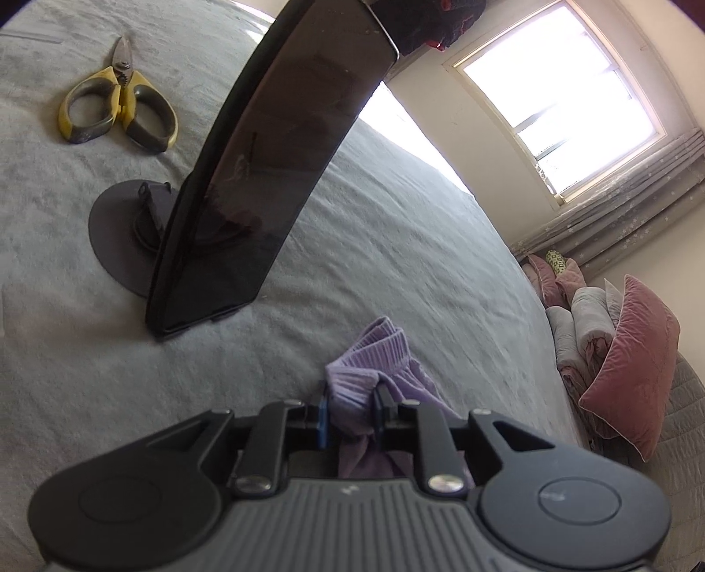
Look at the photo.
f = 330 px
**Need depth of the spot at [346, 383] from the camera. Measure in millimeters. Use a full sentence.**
The camera is separated from the spot at [346, 383] by 154 mm.

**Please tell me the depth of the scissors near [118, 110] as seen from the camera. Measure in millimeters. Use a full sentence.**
The scissors near [118, 110] sits 153 mm from the camera.

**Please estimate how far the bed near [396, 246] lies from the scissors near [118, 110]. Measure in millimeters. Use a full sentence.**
The Euclidean distance from the bed near [396, 246] to the scissors near [118, 110] measures 318 mm.

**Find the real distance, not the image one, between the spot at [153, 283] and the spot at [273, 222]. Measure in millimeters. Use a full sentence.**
The spot at [153, 283] and the spot at [273, 222] are 65 mm apart.

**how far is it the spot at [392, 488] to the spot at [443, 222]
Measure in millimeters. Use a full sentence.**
The segment joining the spot at [392, 488] and the spot at [443, 222] has a length of 630 mm.

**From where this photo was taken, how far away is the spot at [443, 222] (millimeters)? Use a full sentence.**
From where the picture was taken, the spot at [443, 222] is about 626 mm away.

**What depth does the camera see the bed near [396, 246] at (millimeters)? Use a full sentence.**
In camera coordinates, the bed near [396, 246] has a depth of 380 mm.

